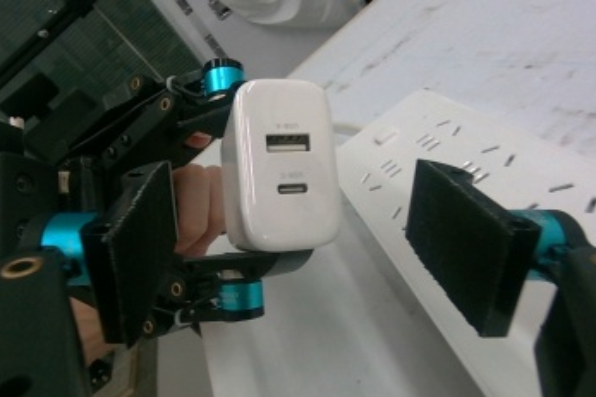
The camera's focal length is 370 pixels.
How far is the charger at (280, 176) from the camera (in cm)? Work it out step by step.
Real size ≈ 4.7 cm
Endpoints: (276, 80), (284, 252)
Size in pixels = √((284 - 276)² + (252 - 80)²) = 172 px
Depth = focal length · real size / size in pixels = 370 · 4.7 / 172 = 10.1 cm
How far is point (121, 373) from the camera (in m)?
1.735
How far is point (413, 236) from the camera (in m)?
0.108
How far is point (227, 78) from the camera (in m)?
0.133
